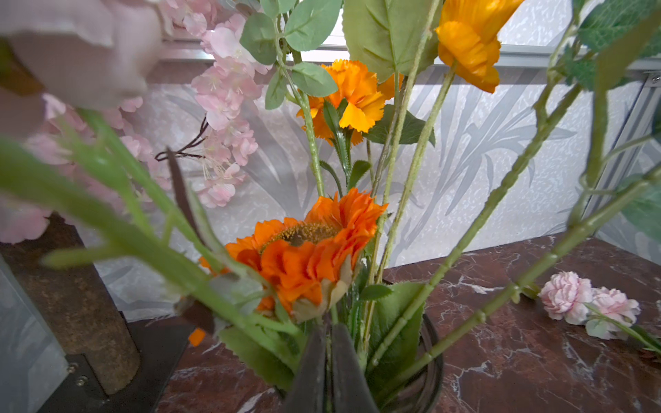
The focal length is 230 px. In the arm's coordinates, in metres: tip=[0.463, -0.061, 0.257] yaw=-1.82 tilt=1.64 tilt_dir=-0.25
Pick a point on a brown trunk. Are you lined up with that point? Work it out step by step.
Brown trunk: at (70, 296)
Spot straight below the gripper: (329, 336)
Error right in the picture ≈ -0.273 m
Error up in the picture ≈ 0.118 m
Picture right, in the arm's axes = (cos(yaw), sin(yaw)) = (cos(-1.82), sin(-1.82)) = (-0.247, -0.969)
Picture up, in the arm's axes = (-sin(yaw), cos(yaw)) = (0.969, -0.247)
Move = error right × picture right + error up × picture up = -0.273 × (-0.247, -0.969) + 0.118 × (0.969, -0.247) = (0.182, 0.235) m
New position = tip + move = (0.463, -0.061) + (0.182, 0.235) = (0.645, 0.174) m
Length of the move = √(0.182² + 0.235²) = 0.297 m
Lined up (within 0.02 m)? 0.297 ≥ 0.02, so no
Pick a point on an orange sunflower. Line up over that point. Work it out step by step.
Orange sunflower: at (366, 95)
Spot straight below the gripper: (329, 336)
Error right in the picture ≈ 0.030 m
Error up in the picture ≈ 0.124 m
Picture right, in the arm's axes = (cos(yaw), sin(yaw)) = (cos(-1.82), sin(-1.82)) = (-0.247, -0.969)
Picture up, in the arm's axes = (-sin(yaw), cos(yaw)) = (0.969, -0.247)
Move = error right × picture right + error up × picture up = 0.030 × (-0.247, -0.969) + 0.124 × (0.969, -0.247) = (0.113, -0.060) m
New position = tip + move = (0.463, -0.061) + (0.113, -0.060) = (0.576, -0.121) m
Length of the move = √(0.113² + (-0.060)²) = 0.128 m
Lined up to begin with (within 0.02 m)? 0.128 ≥ 0.02, so no
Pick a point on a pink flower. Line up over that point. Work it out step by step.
Pink flower: at (565, 293)
Spot straight below the gripper: (329, 336)
Error right in the picture ≈ 0.356 m
Error up in the picture ≈ 0.208 m
Picture right, in the arm's axes = (cos(yaw), sin(yaw)) = (cos(-1.82), sin(-1.82)) = (-0.247, -0.969)
Picture up, in the arm's axes = (-sin(yaw), cos(yaw)) = (0.969, -0.247)
Move = error right × picture right + error up × picture up = 0.356 × (-0.247, -0.969) + 0.208 × (0.969, -0.247) = (0.114, -0.396) m
New position = tip + move = (0.463, -0.061) + (0.114, -0.396) = (0.577, -0.457) m
Length of the move = √(0.114² + (-0.396)²) = 0.412 m
Lined up to begin with (within 0.02 m)? 0.412 ≥ 0.02, so no
